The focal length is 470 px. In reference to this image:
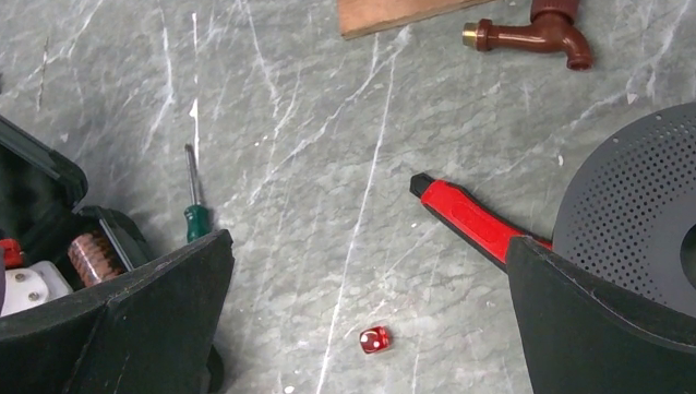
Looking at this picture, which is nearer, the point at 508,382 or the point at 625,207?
the point at 625,207

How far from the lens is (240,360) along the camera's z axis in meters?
0.425

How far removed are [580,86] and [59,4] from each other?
2.117ft

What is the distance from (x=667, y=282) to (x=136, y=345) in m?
0.285

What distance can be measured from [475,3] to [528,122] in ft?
0.414

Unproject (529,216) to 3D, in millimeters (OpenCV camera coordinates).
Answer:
(144, 15, 364)

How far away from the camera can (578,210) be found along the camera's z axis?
291mm

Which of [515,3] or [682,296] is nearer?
[682,296]

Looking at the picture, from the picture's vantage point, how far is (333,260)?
41.6 centimetres

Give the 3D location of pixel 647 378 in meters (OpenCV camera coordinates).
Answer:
(0.044, 0.026, 0.066)

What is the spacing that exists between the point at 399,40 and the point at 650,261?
0.287 m

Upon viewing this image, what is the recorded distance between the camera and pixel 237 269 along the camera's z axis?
1.471 feet

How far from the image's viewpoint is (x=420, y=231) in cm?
39.4

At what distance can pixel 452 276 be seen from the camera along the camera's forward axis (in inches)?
14.79

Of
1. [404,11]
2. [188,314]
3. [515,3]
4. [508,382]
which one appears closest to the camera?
[188,314]

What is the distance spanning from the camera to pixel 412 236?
1.296 feet

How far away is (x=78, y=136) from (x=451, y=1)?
1.451 ft

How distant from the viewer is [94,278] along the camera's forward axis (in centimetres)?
44.4

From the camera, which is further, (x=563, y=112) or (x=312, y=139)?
(x=312, y=139)

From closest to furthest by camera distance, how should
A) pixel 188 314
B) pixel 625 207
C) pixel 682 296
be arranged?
pixel 188 314 → pixel 682 296 → pixel 625 207

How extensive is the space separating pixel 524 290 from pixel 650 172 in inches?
8.40

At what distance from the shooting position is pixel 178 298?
0.377 feet

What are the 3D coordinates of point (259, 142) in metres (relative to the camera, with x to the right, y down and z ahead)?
(-0.087, -0.054, 0.473)
